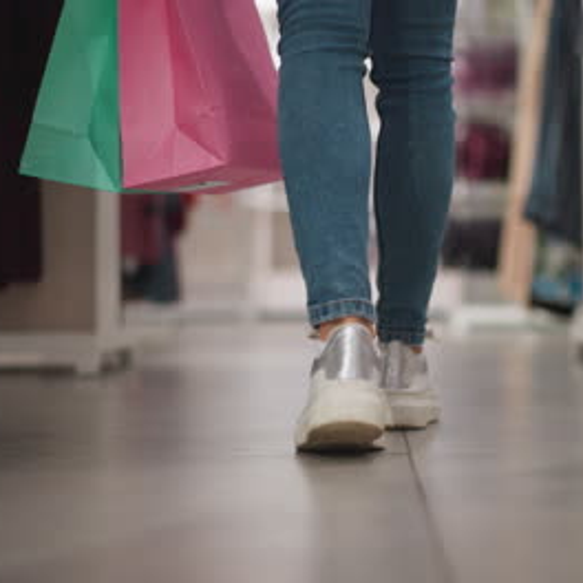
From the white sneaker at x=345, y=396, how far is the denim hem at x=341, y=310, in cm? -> 10.3cm
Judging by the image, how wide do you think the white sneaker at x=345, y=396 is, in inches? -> 3.1in
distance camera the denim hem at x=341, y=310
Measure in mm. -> 1668mm
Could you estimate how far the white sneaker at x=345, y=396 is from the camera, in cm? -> 161.1cm
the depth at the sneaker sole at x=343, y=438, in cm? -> 164.4cm
